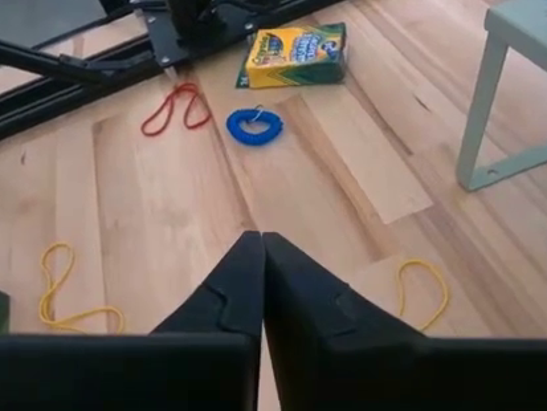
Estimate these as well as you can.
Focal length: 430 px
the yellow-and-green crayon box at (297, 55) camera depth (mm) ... 456
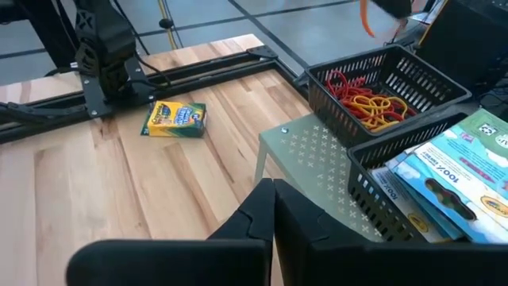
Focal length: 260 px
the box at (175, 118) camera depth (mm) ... 484
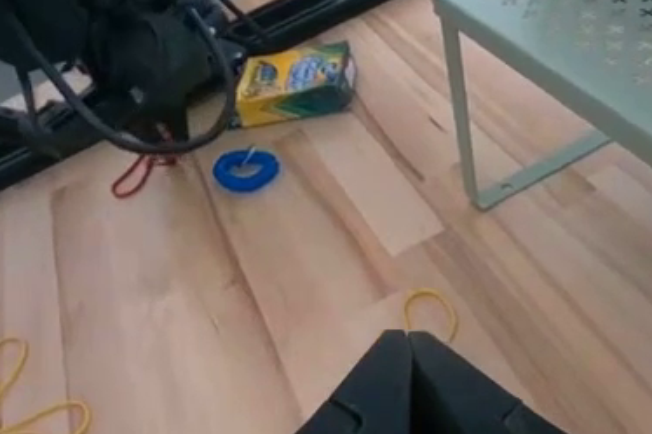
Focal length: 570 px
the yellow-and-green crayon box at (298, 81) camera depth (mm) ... 495
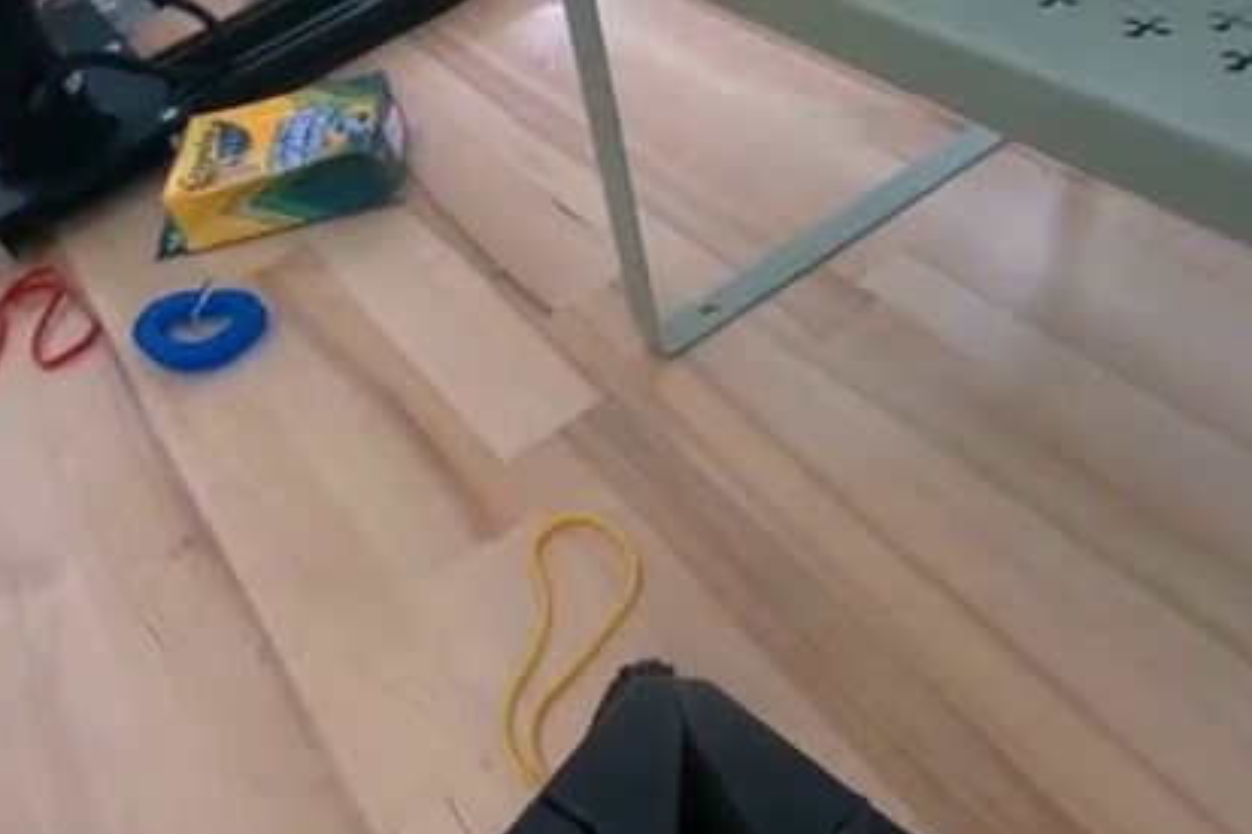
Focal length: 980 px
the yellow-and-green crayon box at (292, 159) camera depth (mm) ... 433
